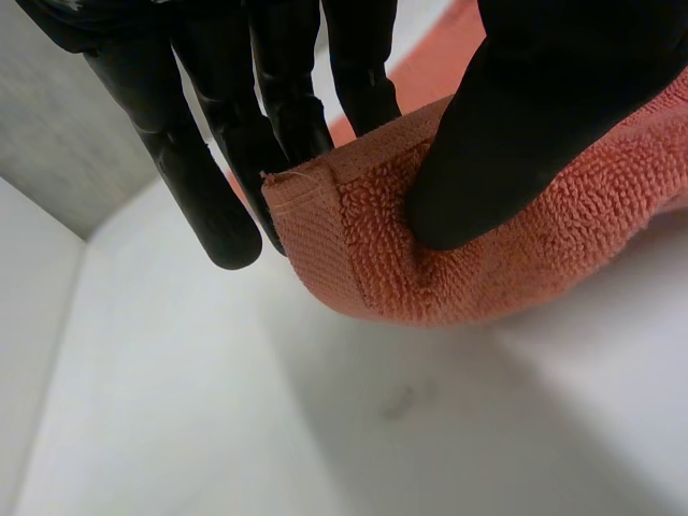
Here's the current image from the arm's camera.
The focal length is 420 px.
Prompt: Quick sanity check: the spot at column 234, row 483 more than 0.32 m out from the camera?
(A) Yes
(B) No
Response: B

